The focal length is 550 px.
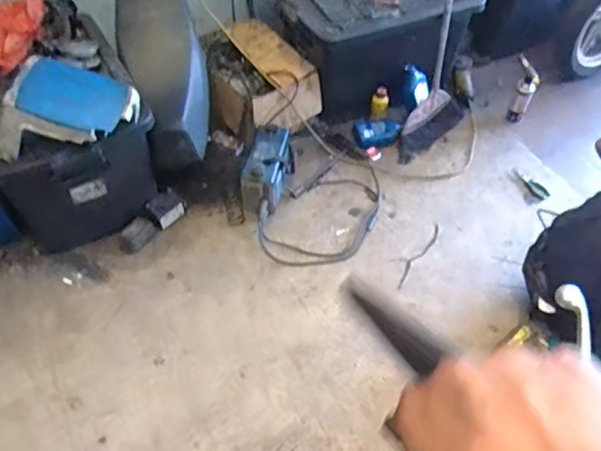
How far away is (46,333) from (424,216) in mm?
1330

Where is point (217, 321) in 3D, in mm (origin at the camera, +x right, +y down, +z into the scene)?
(-261, 299, 1718)

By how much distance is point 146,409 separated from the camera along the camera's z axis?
1565mm

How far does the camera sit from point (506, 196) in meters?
2.031

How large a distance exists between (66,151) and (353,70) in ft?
3.486

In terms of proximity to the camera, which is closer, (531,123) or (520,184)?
(520,184)

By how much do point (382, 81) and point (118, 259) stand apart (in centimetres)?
118.7

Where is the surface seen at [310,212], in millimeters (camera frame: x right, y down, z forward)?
(37, -47, 1971)

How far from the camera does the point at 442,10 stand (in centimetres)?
201.4

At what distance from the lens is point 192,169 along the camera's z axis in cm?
195.0

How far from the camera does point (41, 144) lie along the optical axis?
1.520 meters

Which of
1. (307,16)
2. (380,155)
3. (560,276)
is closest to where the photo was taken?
(560,276)

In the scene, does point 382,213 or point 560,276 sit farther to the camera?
point 382,213

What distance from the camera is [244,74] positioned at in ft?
7.011

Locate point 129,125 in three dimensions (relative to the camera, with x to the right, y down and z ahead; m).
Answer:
(-0.476, -0.279, 1.524)

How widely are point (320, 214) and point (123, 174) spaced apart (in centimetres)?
68.9

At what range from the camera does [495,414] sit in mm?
197

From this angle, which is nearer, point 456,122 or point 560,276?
point 560,276

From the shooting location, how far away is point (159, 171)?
1882mm

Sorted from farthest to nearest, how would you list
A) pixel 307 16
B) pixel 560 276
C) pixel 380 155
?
pixel 380 155 > pixel 307 16 > pixel 560 276

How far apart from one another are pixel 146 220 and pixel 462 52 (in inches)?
61.62

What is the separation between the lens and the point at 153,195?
75.27 inches

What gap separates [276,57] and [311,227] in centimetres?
73.2
